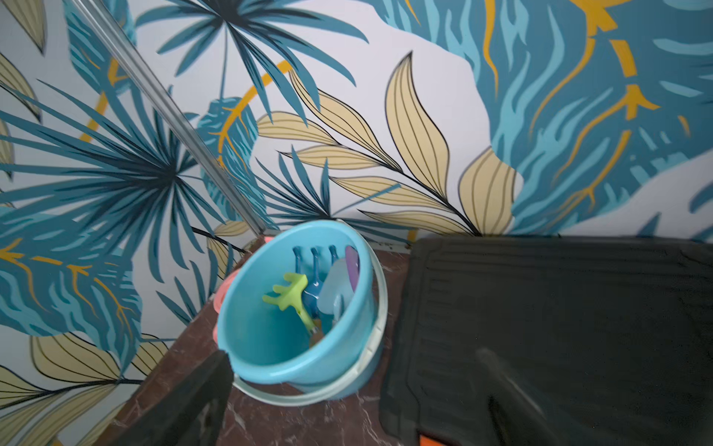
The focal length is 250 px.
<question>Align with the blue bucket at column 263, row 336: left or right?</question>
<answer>The side of the gripper that the blue bucket at column 263, row 336 is on is the left.</answer>
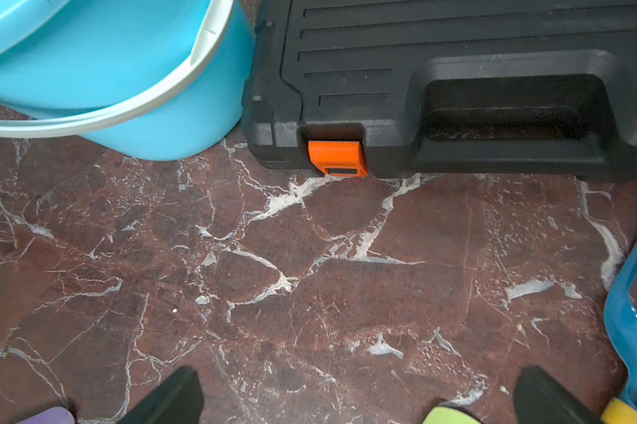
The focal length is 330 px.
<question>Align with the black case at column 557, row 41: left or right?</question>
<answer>The side of the gripper that the black case at column 557, row 41 is on is the right.</answer>
